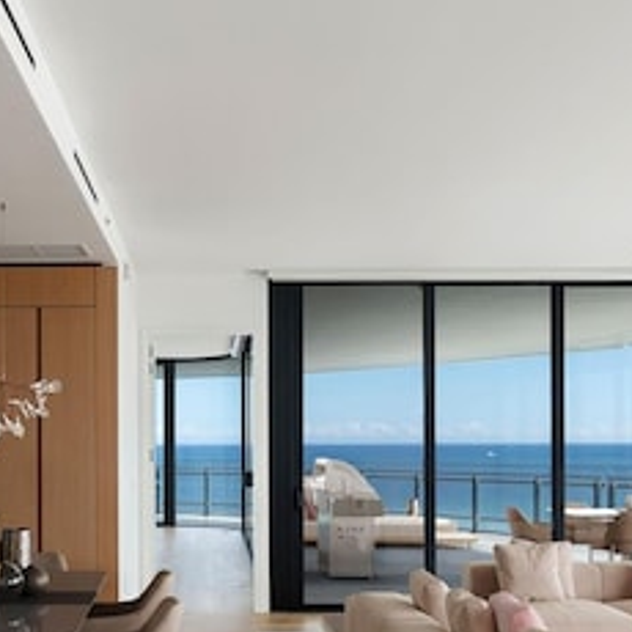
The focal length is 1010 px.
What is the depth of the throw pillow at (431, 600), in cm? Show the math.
Edge pixels: (414, 570), (448, 631)
Real size ≈ 35.7 cm
Size in the image = √((448 − 414)² + (631 − 570)²) = 70 px
Distance = focal length × real size ÷ size in the image = 1010 × 35.7 ÷ 70 = 515.1 cm
